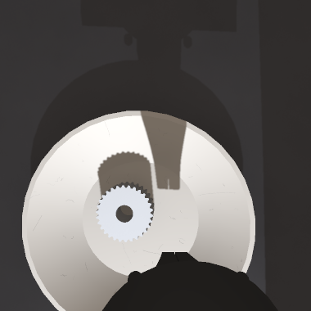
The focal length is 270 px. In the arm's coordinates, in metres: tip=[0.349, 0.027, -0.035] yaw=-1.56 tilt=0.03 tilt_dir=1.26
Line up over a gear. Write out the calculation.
Gear: pixel (120, 220)
Going straight down, the gripper lands at: (173, 242)
Offset right in the picture ≈ -0.034 m
Offset up in the picture ≈ 0.018 m
Picture right, in the arm's axes = (cos(yaw), sin(yaw)) = (cos(-1.56), sin(-1.56)) = (0.011, -1.000)
Picture up, in the arm's axes = (-sin(yaw), cos(yaw)) = (1.000, 0.011)
Move = offset right × picture right + offset up × picture up = -0.034 × (0.011, -1.000) + 0.018 × (1.000, 0.011) = (0.018, 0.034) m
Target = tip + move = (0.349, 0.027) + (0.018, 0.034) = (0.367, 0.061) m
Distance to move = √(0.018² + 0.034²) = 0.038 m
Lined up to begin with (within 0.02 m)? 0.038 ≥ 0.02, so no
